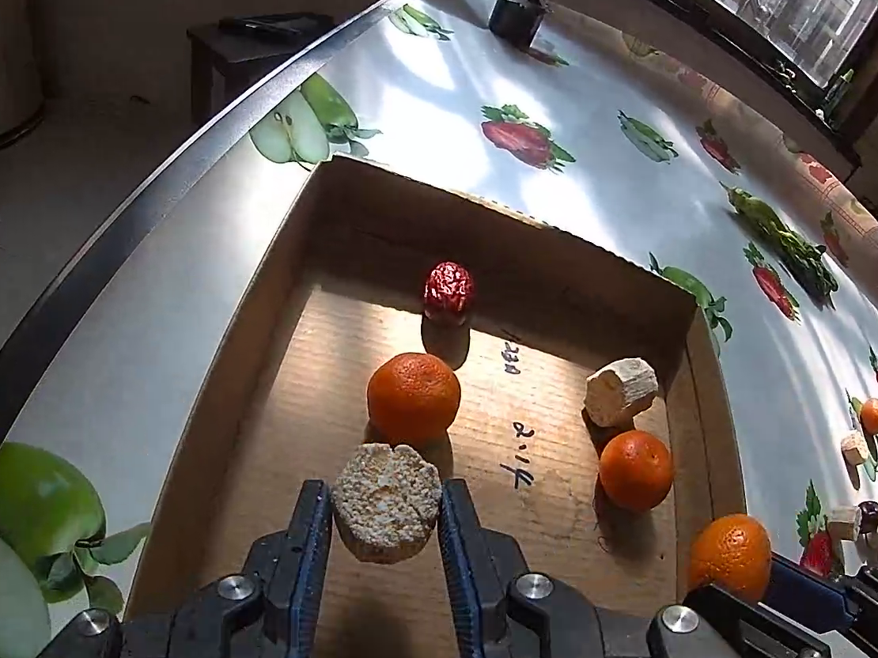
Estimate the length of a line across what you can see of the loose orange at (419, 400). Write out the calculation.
Physical size ≈ 3.1 cm
Endpoints: (366, 400), (460, 400)
Apparent size = 460 - 366 = 94 px
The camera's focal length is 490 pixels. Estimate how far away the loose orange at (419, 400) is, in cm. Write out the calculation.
Distance from the camera = focal length × physical size / apparent size = 490 × 3.1 / 94 = 16.2 cm
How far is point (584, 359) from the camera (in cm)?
21.7
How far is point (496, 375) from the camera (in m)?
0.199
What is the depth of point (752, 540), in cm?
11.8
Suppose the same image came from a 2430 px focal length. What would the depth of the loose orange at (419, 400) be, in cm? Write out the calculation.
Distance from the camera = focal length × physical size / apparent size = 2430 × 3.1 / 94 = 80.1 cm
